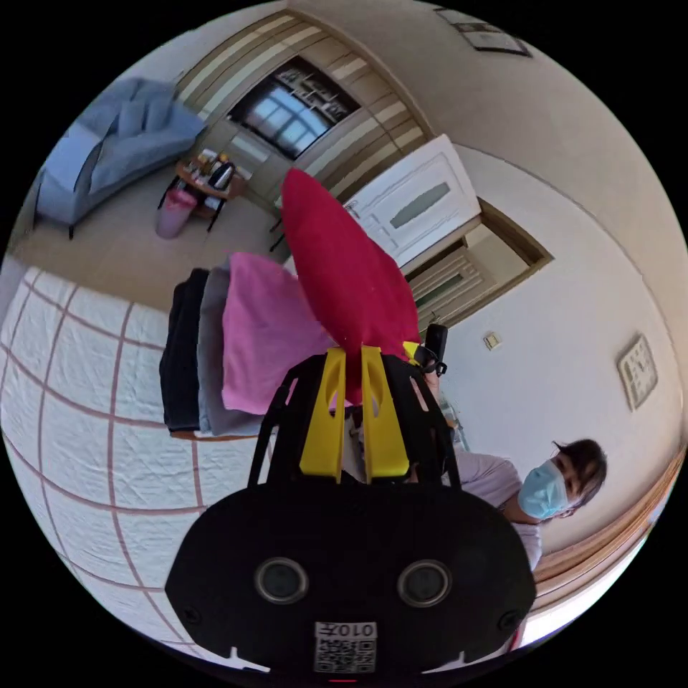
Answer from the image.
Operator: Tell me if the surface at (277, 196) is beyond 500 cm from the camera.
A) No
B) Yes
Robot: A)
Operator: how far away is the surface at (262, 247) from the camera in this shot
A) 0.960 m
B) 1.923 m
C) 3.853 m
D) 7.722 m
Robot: B)
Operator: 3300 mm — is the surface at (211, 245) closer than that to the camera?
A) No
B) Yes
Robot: B)
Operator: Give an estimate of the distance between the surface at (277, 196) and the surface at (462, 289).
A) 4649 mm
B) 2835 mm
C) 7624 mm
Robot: B)
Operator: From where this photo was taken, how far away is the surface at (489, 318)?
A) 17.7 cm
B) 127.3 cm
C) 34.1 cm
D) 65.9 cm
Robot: B)
